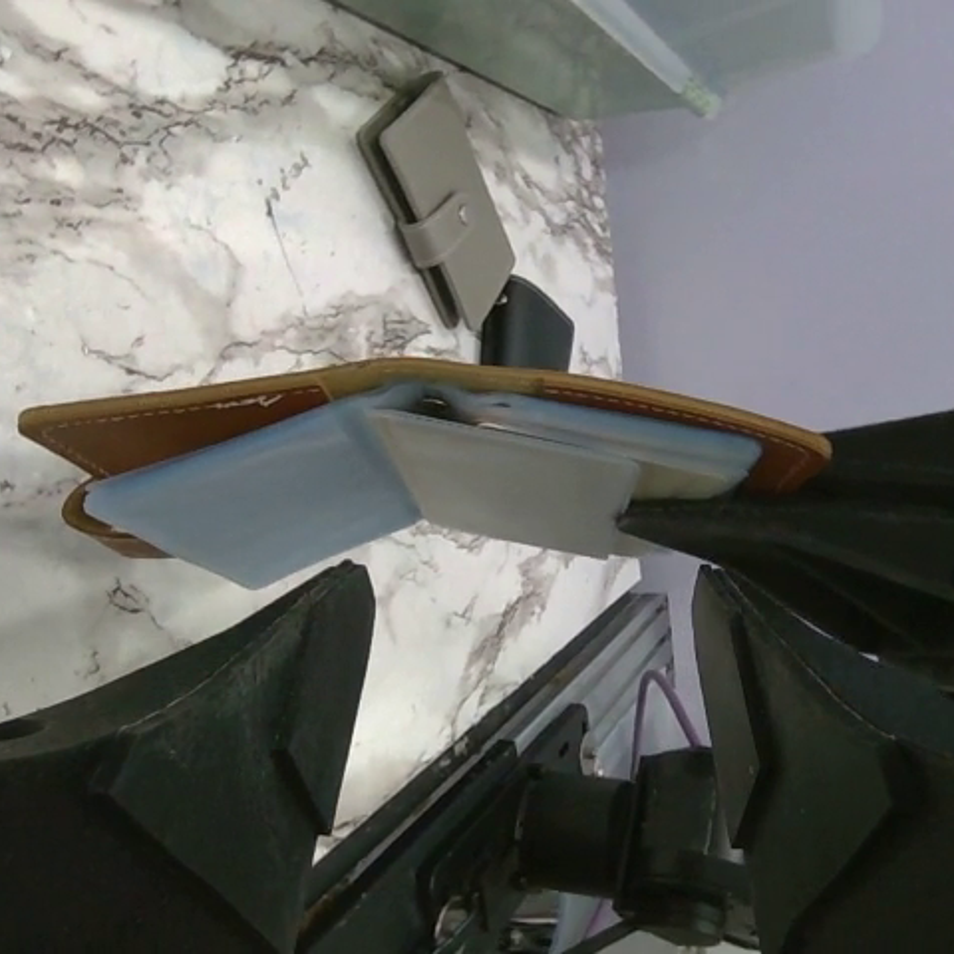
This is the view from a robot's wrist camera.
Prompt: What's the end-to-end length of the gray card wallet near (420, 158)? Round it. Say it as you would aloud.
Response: Eleven centimetres

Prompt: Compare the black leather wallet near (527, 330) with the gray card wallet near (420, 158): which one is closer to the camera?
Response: The gray card wallet

